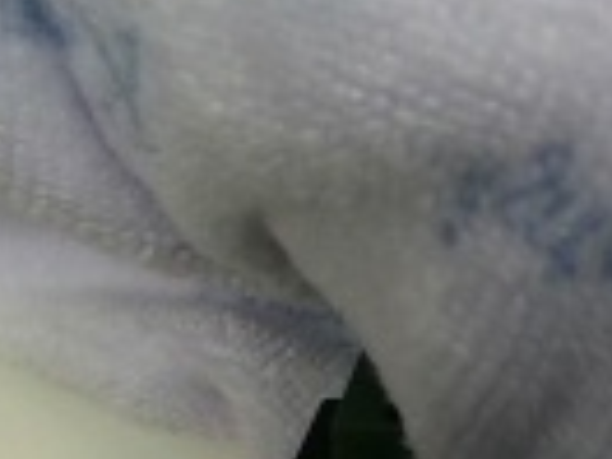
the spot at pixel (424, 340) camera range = 2.8 inches
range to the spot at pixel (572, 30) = 2.5 inches
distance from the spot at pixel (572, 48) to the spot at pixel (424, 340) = 0.9 inches
